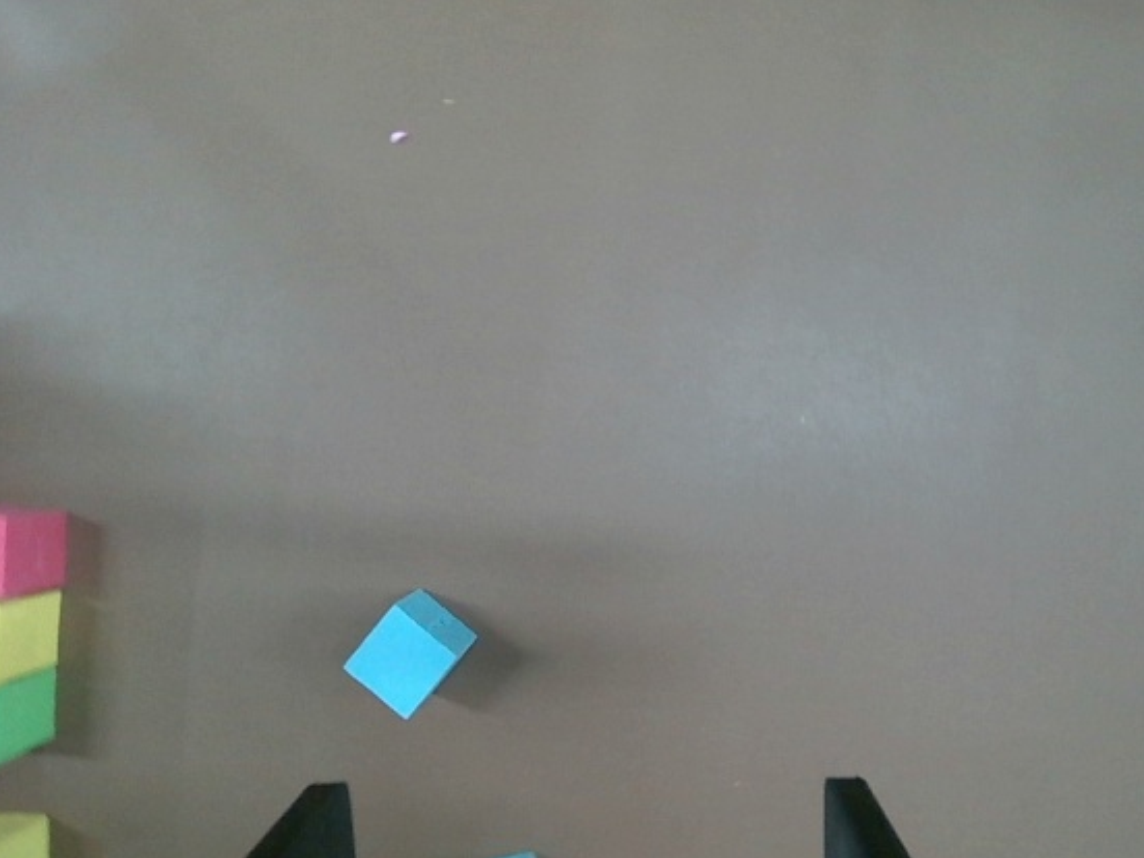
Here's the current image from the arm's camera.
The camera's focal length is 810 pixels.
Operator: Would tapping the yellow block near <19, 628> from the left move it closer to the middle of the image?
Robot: yes
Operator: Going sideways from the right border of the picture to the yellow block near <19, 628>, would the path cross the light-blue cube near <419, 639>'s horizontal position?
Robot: yes
